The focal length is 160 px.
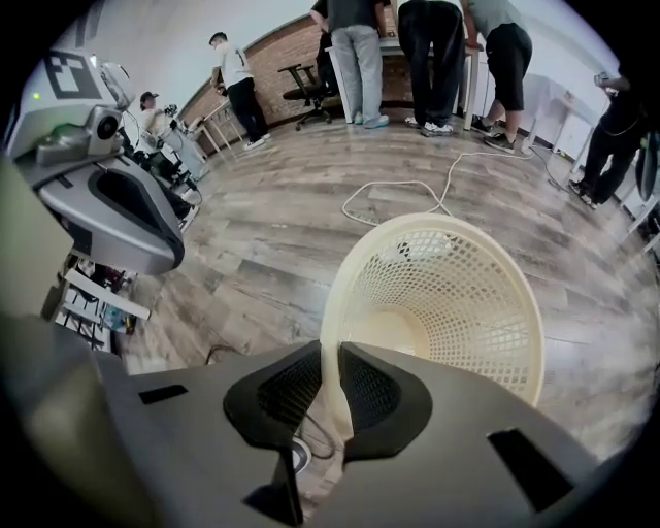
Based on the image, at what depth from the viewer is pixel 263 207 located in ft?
2.482

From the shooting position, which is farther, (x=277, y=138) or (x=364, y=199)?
(x=277, y=138)

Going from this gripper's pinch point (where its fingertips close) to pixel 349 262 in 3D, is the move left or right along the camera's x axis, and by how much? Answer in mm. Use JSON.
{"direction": "right", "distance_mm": 22}

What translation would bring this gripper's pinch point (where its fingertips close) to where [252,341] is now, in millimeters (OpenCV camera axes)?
(-235, 184, 306)

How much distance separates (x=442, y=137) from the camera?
786mm

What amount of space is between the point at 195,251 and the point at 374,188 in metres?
1.053

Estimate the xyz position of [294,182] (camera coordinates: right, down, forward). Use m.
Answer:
(-0.212, -0.470, 0.812)

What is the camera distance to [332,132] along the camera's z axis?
3.818 ft

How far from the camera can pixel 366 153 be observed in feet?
2.665

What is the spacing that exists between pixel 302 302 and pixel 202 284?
540 mm

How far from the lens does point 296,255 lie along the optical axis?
537mm

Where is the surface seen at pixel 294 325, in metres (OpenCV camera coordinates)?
(-0.104, 0.173, 0.413)

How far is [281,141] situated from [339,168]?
3.925ft

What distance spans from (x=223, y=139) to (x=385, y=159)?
11.583 ft

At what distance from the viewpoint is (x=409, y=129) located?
92.4 centimetres

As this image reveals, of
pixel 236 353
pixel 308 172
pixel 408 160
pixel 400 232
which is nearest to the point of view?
pixel 400 232

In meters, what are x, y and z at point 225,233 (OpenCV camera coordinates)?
(-0.579, -0.166, 0.740)

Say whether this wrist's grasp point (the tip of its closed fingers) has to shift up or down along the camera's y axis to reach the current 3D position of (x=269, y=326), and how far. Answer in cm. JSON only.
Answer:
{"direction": "down", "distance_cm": 13.4}

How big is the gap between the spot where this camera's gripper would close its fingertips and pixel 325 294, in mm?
334

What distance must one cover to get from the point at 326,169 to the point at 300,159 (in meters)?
0.339

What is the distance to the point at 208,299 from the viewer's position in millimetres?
541

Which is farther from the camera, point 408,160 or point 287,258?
point 408,160

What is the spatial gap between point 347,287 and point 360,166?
32.84 inches

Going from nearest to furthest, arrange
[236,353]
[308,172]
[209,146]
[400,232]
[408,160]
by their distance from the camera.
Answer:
1. [400,232]
2. [236,353]
3. [408,160]
4. [308,172]
5. [209,146]

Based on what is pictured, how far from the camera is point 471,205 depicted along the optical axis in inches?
18.25

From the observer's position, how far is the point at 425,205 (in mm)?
513
